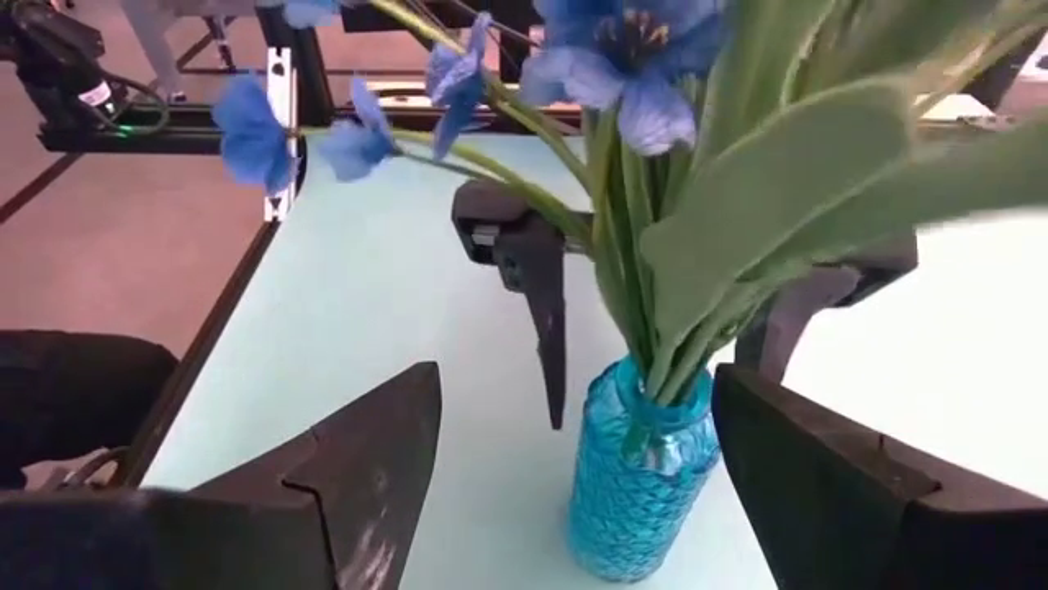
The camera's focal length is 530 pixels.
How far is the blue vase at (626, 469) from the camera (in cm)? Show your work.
Actual size ≈ 5.0 cm
Edge pixels: (576, 462), (704, 481)
Size in pixels = √((704 − 576)² + (481 − 462)²) = 129 px
Depth = focal length × actual size / size in pixels = 530 × 5.0 / 129 = 20.5 cm
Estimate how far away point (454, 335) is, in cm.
37.0
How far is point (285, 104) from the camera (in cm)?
46.2
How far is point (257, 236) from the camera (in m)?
0.444
